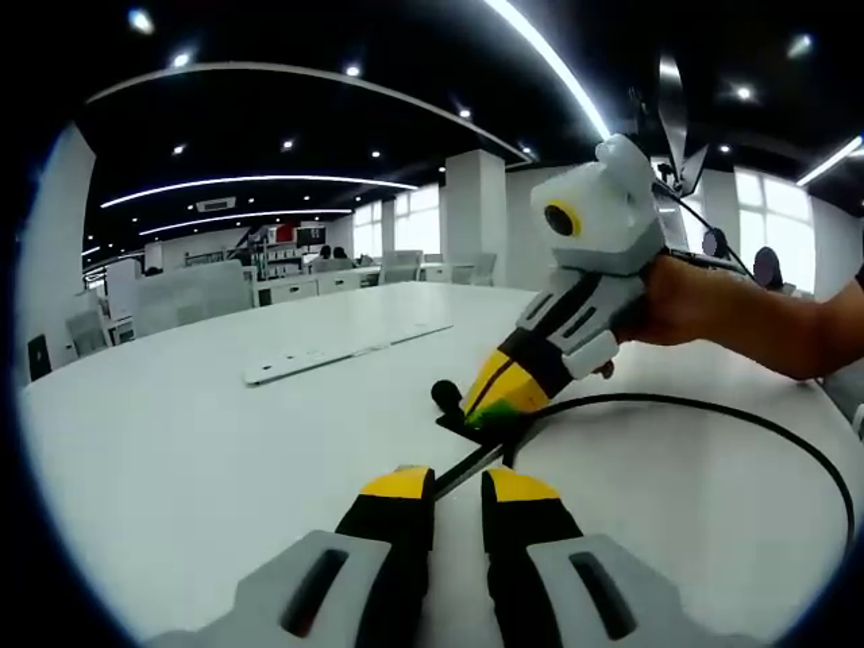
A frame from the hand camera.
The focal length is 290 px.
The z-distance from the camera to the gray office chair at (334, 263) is 142in.
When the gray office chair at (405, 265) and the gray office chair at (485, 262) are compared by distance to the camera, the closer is the gray office chair at (405, 265).
